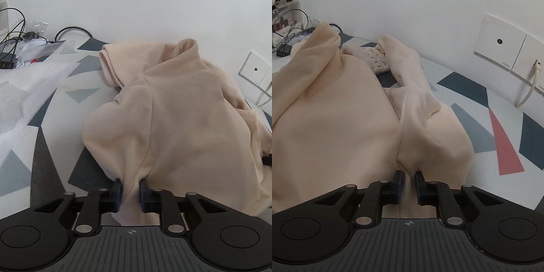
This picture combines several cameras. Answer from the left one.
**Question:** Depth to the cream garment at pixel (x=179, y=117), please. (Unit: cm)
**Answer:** Maybe 15.5 centimetres.

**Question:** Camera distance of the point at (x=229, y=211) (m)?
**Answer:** Around 0.064 metres.

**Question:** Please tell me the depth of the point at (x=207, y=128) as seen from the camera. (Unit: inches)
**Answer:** It's 5.9 inches away.

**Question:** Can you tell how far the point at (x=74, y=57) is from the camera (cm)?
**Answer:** The camera is 35.7 centimetres from the point at (x=74, y=57).

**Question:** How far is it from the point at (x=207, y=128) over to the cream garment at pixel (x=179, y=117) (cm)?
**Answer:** About 3.3 centimetres apart.

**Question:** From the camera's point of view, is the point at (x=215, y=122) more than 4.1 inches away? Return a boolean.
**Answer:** true

